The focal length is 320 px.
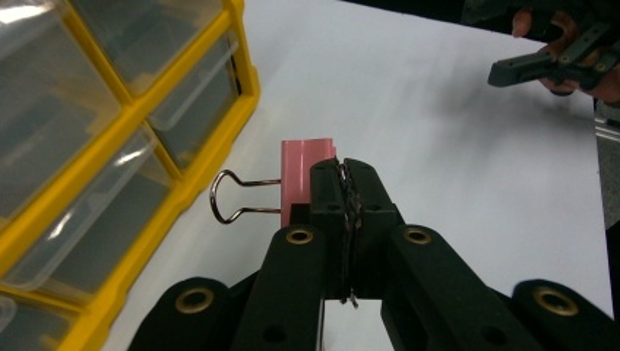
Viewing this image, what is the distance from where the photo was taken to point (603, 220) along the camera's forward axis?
29.3 cm

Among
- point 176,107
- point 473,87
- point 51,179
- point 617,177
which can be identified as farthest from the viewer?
point 617,177

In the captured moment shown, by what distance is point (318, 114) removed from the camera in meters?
0.36

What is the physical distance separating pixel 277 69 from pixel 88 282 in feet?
0.99

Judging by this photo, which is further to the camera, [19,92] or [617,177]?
[617,177]

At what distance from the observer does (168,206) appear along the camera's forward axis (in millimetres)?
274

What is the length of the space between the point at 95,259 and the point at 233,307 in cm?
21.4

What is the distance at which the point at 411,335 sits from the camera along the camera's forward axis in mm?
68

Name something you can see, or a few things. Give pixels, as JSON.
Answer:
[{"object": "pink binder clip", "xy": [306, 180]}]

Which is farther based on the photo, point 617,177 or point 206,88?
point 617,177

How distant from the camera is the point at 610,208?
0.93 metres

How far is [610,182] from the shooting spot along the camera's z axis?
0.97m

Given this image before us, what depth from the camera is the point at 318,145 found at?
0.12m

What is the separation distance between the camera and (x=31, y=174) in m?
0.16

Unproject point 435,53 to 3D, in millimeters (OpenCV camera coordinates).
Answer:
(167, -163, 420)

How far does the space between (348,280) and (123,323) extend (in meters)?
0.24

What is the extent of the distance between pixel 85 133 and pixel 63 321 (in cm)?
13.1

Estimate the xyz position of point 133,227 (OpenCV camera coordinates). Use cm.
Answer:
(-14.0, 4.1, 25.1)
